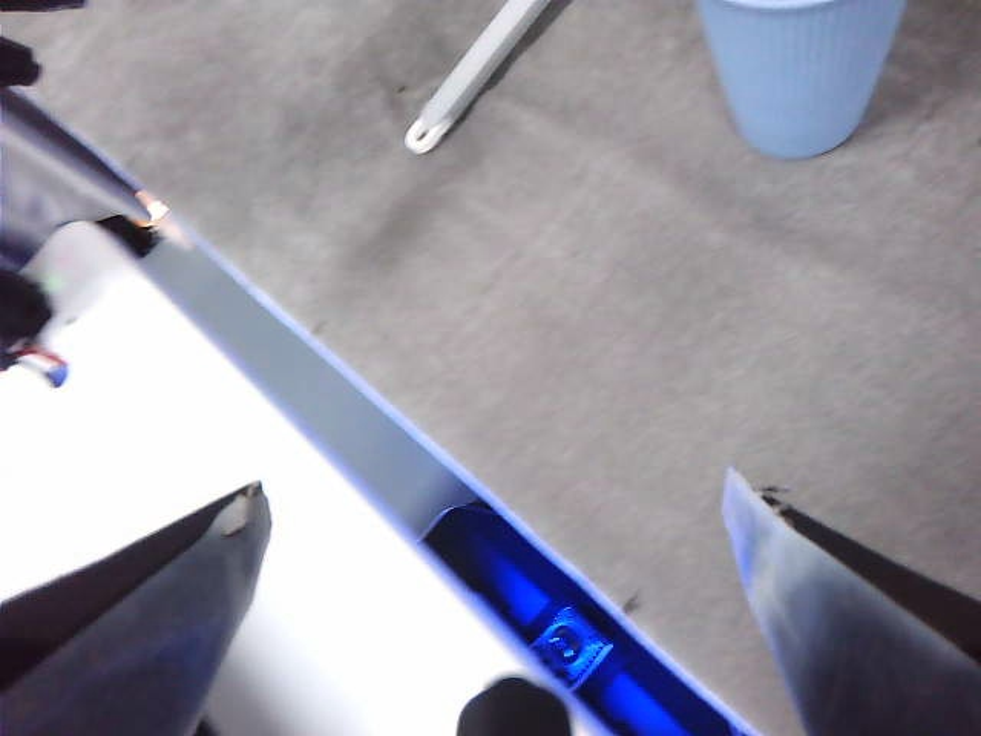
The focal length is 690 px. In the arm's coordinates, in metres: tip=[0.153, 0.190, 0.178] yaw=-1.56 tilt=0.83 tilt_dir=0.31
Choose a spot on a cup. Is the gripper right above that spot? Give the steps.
Cup: pixel (797, 69)
Spot straight below the gripper: (628, 589)
Gap right in the image: about 0.085 m
Gap up in the image: about 0.172 m
Image right, in the arm's axes = (cos(yaw), sin(yaw)) = (cos(-1.56), sin(-1.56)) = (0.011, -1.000)
Image up, in the arm's axes = (-sin(yaw), cos(yaw)) = (1.000, 0.011)
Move = gap right * image right + gap up * image up = 0.085 * (0.011, -1.000) + 0.172 * (1.000, 0.011) = (0.173, -0.083) m
Goal = tip + move = (0.153, 0.190) + (0.173, -0.083) = (0.326, 0.107) m
Distance to move = sqrt(0.173^2 + (-0.083)^2) = 0.192 m
Lined up (within 0.02 m)? 0.192 >= 0.02, so no
